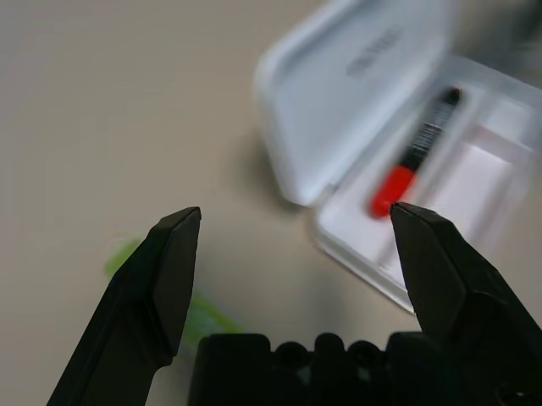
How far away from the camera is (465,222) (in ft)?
0.67

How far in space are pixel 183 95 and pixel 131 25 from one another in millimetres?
102

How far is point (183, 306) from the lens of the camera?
0.10 meters

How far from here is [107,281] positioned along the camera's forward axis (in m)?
0.18

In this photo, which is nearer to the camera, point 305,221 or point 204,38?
point 305,221

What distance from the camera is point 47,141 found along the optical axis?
226mm

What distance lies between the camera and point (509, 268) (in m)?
0.19

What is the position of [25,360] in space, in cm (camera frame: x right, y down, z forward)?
(-11.6, 7.4, 15.8)

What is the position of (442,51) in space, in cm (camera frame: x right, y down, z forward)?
(13.2, -11.8, 25.8)

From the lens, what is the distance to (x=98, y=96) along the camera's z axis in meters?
0.25

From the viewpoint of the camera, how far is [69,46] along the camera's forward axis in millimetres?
276

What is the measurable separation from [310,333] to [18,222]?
0.18 m

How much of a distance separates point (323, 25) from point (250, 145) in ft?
0.32

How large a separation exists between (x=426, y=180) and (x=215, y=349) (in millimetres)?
197

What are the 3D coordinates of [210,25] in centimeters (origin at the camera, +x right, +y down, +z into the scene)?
(-5.4, -15.9, 29.8)

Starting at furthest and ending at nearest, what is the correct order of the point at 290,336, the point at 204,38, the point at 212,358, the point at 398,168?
the point at 204,38 → the point at 398,168 → the point at 290,336 → the point at 212,358

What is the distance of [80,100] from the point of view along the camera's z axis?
0.807 ft

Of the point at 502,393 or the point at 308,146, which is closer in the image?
the point at 502,393

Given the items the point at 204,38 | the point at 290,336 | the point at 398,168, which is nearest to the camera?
the point at 290,336

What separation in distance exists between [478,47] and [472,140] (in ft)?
0.40

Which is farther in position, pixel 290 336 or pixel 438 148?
pixel 438 148

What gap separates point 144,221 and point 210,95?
0.11 m

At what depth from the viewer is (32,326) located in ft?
0.54
